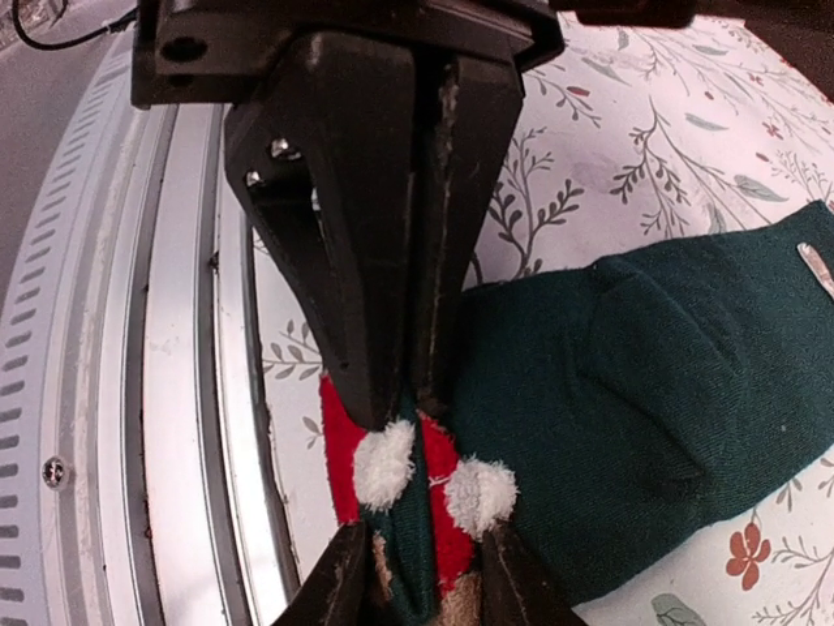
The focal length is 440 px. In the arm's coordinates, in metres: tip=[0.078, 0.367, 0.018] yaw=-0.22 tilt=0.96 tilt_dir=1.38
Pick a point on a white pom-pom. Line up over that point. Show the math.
White pom-pom: at (383, 468)
Spot straight below the gripper: (425, 537)
Error right in the image ≈ -0.007 m
Error up in the image ≈ 0.015 m
Image right, in the arm's axes = (cos(yaw), sin(yaw)) = (cos(-0.22), sin(-0.22)) = (0.976, -0.218)
Image up, in the arm's axes = (-sin(yaw), cos(yaw)) = (0.218, 0.976)
Move = error right · image right + error up · image up = -0.007 · (0.976, -0.218) + 0.015 · (0.218, 0.976) = (-0.004, 0.016) m
Target = tip + move = (0.078, 0.367) + (-0.004, 0.016) = (0.074, 0.383) m
Length of the move = √((-0.004)² + 0.016²) = 0.016 m
Already lined up (within 0.02 m)? 0.016 < 0.02, so yes
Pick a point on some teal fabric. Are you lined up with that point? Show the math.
Teal fabric: at (649, 387)
Spot straight below the gripper: (425, 537)
Error right in the image ≈ 0.056 m
Error up in the image ≈ 0.030 m
Image right, in the arm's axes = (cos(yaw), sin(yaw)) = (cos(-0.22), sin(-0.22)) = (0.976, -0.218)
Image up, in the arm's axes = (-sin(yaw), cos(yaw)) = (0.218, 0.976)
Move = error right · image right + error up · image up = 0.056 · (0.976, -0.218) + 0.030 · (0.218, 0.976) = (0.061, 0.017) m
Target = tip + move = (0.078, 0.367) + (0.061, 0.017) = (0.139, 0.384) m
Length of the move = √(0.061² + 0.017²) = 0.063 m
Lined up (within 0.02 m)? 0.063 ≥ 0.02, so no
